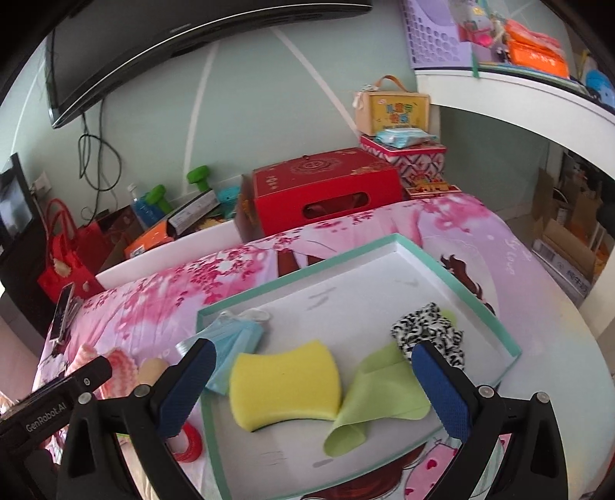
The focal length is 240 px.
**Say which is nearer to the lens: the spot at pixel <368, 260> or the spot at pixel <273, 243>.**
The spot at pixel <368, 260>

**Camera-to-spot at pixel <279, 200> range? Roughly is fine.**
About 47 cm

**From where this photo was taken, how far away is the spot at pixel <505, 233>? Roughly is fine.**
About 31 cm

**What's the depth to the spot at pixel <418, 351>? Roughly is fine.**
About 10 cm

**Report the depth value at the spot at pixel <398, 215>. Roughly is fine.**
About 39 cm

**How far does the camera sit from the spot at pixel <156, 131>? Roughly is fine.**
About 50 cm

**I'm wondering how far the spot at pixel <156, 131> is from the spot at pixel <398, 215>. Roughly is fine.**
About 70 cm

